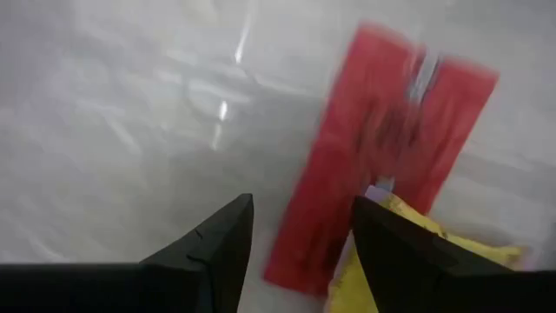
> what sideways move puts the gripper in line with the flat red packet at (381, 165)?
Roughly 3.1 cm right for the flat red packet at (381, 165).
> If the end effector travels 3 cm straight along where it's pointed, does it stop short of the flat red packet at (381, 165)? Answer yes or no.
no
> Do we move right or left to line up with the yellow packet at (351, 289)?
Pretty sure it's right.
